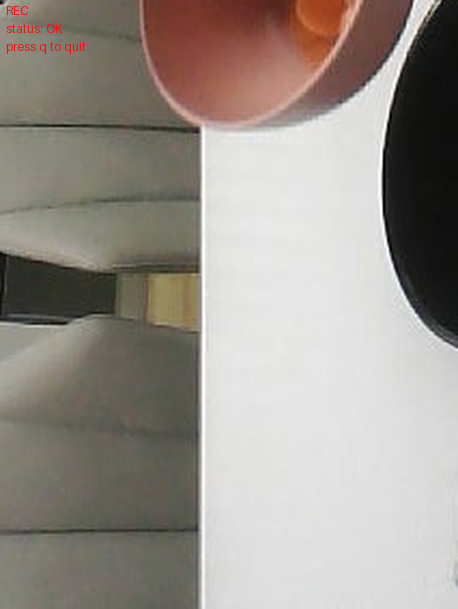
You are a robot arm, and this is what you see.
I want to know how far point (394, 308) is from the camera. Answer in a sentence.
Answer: From where the picture was taken, point (394, 308) is about 2.1 ft away.
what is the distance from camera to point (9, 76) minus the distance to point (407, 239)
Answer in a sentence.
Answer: The camera's distance to point (9, 76) is greater than its distance to point (407, 239) by 3.1 ft.
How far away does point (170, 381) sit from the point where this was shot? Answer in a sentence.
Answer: By my estimate, point (170, 381) is 4.4 ft from the camera.
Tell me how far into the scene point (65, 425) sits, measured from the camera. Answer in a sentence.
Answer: Point (65, 425) lies at roughly 4.5 ft from the camera.
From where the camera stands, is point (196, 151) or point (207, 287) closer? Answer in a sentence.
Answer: Weighing point (196, 151) against point (207, 287) for camera distance, the nearer is point (207, 287).
